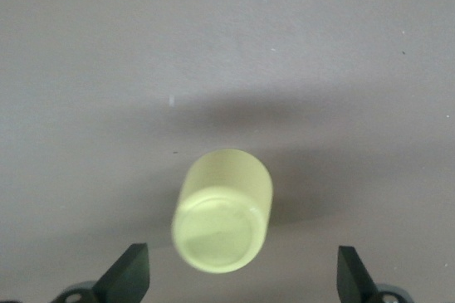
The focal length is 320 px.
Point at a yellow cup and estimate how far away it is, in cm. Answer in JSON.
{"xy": [224, 205], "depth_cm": 19.0}
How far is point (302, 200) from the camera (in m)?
0.281
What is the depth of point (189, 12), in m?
0.254
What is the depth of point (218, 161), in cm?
24.3
